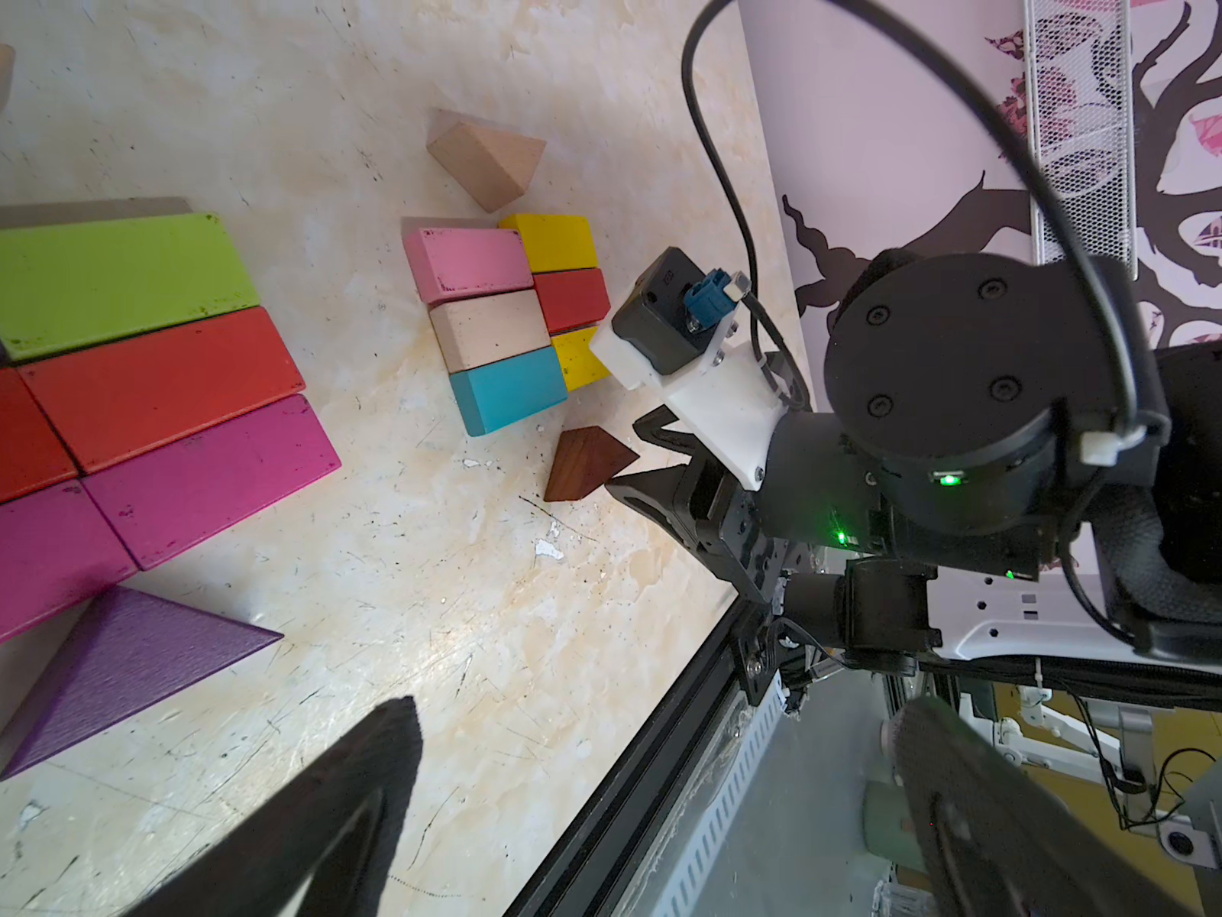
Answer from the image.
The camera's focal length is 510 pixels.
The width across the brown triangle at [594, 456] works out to 46 mm.
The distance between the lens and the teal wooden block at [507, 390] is 257 mm.
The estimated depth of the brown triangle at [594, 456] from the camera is 292 mm.
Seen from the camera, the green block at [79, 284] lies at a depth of 141 mm.
